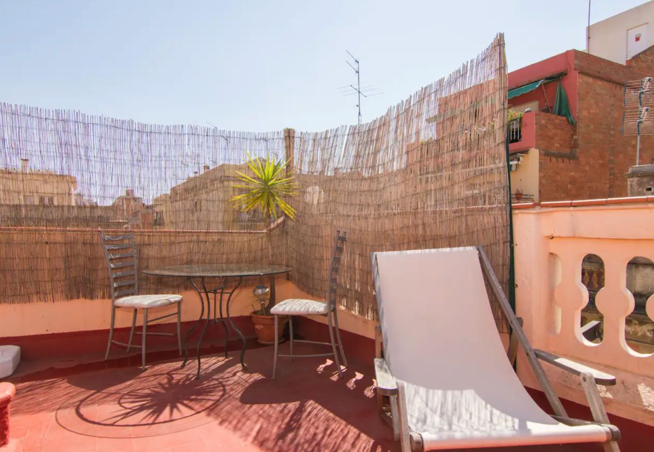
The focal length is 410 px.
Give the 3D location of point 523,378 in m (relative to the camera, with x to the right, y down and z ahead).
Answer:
(1.20, 0.93, 2.48)

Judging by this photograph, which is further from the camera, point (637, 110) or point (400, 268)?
point (637, 110)

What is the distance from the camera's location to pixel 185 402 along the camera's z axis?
2.84 meters

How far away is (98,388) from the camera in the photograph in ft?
10.2

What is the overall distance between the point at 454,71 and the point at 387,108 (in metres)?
0.74

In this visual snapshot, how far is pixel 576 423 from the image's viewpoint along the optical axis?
1.74 m

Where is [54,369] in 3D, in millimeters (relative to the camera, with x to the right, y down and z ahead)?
(-2322, 1220, 3527)

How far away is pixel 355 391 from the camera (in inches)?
118

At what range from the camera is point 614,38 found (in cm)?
1451

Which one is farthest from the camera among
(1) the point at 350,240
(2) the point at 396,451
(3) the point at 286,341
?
(3) the point at 286,341

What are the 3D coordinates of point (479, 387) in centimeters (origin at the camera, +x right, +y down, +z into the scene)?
(79, 83, 211)

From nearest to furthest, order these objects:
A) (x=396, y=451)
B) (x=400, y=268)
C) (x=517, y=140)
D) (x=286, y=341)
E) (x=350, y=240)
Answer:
(x=396, y=451) → (x=400, y=268) → (x=350, y=240) → (x=286, y=341) → (x=517, y=140)

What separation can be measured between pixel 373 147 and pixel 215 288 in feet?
7.50

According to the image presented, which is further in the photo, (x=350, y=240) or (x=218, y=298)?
(x=218, y=298)

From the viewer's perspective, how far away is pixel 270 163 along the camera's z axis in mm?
4378

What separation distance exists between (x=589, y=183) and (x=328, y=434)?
13.6m

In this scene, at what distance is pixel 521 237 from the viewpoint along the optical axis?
244cm

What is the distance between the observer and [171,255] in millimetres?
4340

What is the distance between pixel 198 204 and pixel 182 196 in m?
0.19

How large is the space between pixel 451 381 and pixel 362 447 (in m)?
0.61

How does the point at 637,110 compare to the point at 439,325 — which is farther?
the point at 637,110

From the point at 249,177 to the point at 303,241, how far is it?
2.92ft

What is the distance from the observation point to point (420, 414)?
6.21 ft
